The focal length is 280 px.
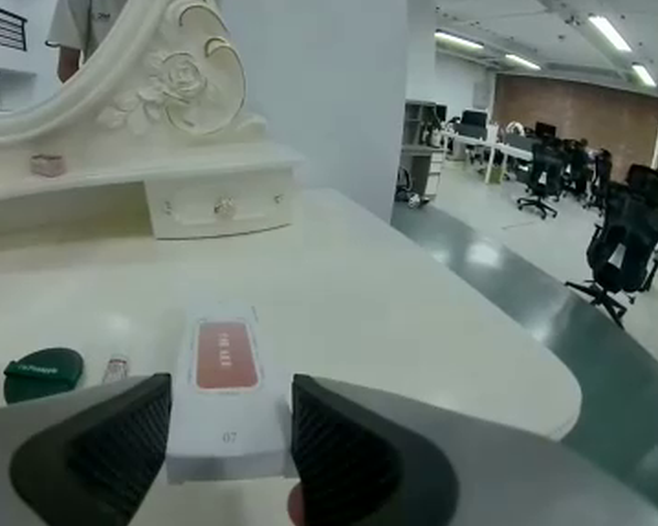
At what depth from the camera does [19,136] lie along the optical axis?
19.5cm

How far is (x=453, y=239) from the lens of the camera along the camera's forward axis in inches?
102.96

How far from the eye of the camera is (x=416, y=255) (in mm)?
307

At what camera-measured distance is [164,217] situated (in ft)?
0.870

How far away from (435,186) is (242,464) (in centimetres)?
378.1

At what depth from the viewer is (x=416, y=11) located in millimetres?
2713

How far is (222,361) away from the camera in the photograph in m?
0.115

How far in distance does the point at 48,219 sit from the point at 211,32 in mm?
376

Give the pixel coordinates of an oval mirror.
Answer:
[6,0]

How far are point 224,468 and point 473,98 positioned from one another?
5.206 meters

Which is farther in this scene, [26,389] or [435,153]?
[435,153]

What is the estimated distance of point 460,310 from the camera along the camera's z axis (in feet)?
0.766

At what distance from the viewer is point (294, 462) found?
97 millimetres

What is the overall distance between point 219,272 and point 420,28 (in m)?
4.057

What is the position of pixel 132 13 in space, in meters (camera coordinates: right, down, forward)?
(-0.220, -0.320, 0.207)

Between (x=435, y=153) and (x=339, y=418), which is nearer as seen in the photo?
(x=339, y=418)

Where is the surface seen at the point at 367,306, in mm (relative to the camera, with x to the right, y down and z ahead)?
(31, 35, 226)

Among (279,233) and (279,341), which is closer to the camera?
(279,341)
